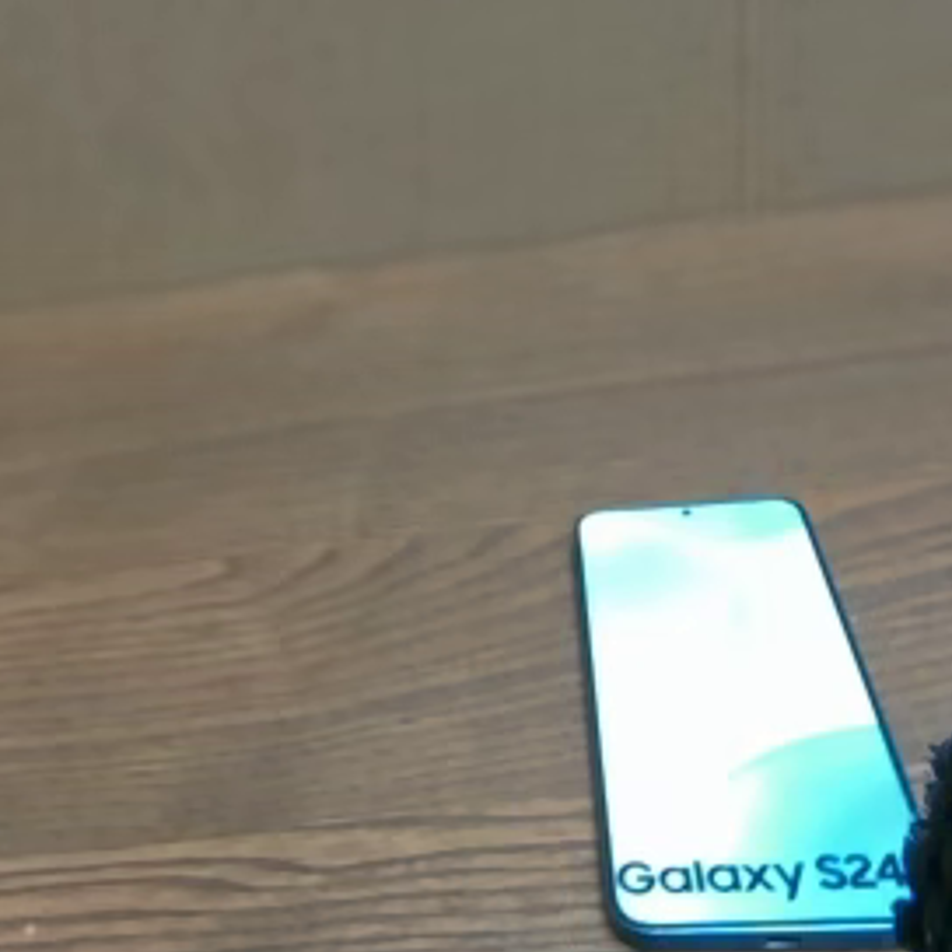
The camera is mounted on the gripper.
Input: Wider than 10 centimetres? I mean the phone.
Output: No.
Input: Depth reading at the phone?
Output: Roughly 27.9 centimetres from the viewpoint.
